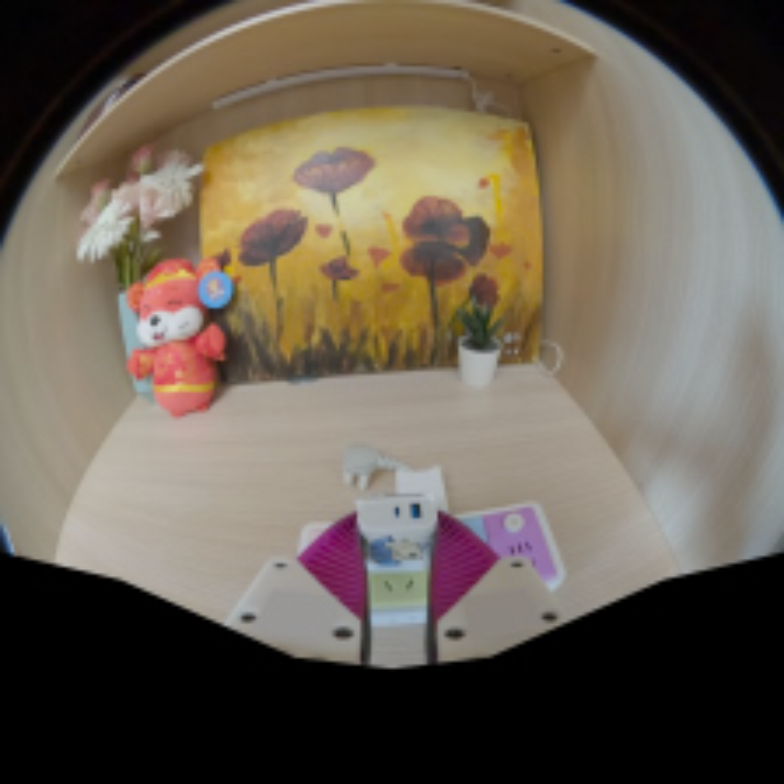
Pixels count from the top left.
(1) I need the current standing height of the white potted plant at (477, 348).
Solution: 124 millimetres.
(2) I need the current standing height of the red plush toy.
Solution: 208 millimetres.
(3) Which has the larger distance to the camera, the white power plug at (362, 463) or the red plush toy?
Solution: The red plush toy.
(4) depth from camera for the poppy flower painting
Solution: 372 millimetres.
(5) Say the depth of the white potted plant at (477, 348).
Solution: 408 millimetres.
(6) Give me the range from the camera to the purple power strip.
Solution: 194 millimetres.
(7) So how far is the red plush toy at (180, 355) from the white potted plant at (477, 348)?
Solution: 417 millimetres.
